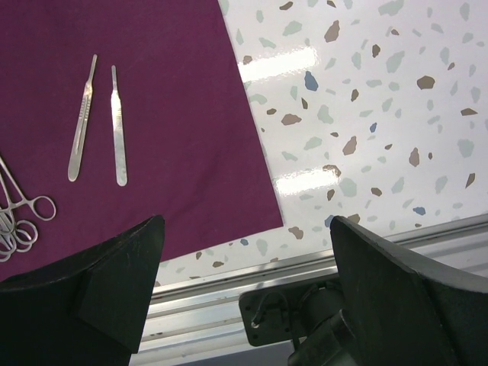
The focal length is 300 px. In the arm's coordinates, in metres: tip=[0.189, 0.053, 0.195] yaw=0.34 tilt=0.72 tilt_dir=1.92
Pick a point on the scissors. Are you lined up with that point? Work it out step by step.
Scissors: at (12, 205)
Spot straight below the gripper: (249, 178)
Gap right in the image ≈ -0.266 m
Gap up in the image ≈ -0.031 m
Image right, in the arm's axes = (cos(yaw), sin(yaw)) = (cos(0.34), sin(0.34)) = (0.943, 0.333)
Image up, in the arm's axes = (-sin(yaw), cos(yaw)) = (-0.333, 0.943)
Move = gap right × image right + gap up × image up = -0.266 × (0.943, 0.333) + (-0.031) × (-0.333, 0.943) = (-0.241, -0.118) m
Goal = tip + move = (0.189, 0.053) + (-0.241, -0.118) = (-0.052, -0.065) m
Distance to move = √((-0.241)² + (-0.118)²) = 0.268 m
Lined up (within 0.02 m)? 0.268 ≥ 0.02, so no
